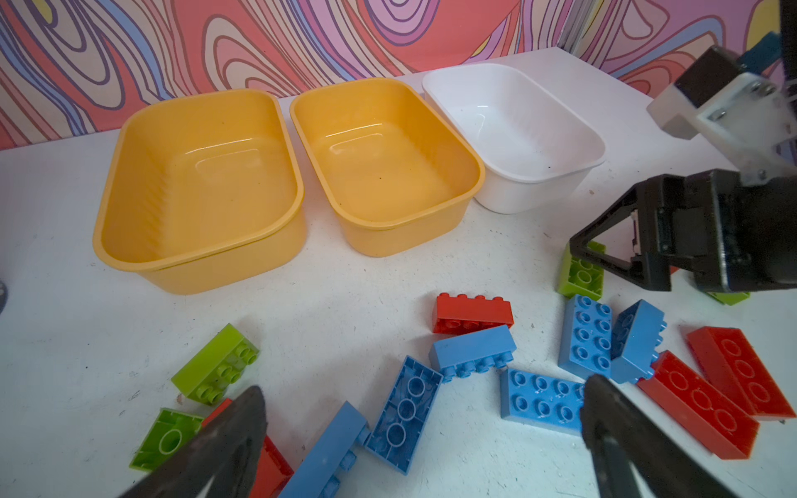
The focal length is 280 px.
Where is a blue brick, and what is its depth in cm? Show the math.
Position in the image: (391, 443)
Opposite edges: (385, 405), (425, 424)
Apparent span = sqrt((425 - 385)^2 + (424 - 405)^2) = 44 px
Actual span ≈ 3.1 cm
Distance = focal length * actual span / apparent span = 280 * 3.1 / 44 = 19.7 cm
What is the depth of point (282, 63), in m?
0.482
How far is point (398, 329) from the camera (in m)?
0.254
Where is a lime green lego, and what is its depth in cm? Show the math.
Position in the image: (214, 369)
Opposite edges: (200, 351), (231, 383)
Apparent span = sqrt((231 - 200)^2 + (383 - 351)^2) = 45 px
Actual span ≈ 3.3 cm
Distance = focal length * actual span / apparent span = 280 * 3.3 / 45 = 20.5 cm
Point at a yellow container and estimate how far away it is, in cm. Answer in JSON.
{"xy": [200, 218], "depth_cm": 31.5}
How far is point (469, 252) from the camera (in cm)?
30.7
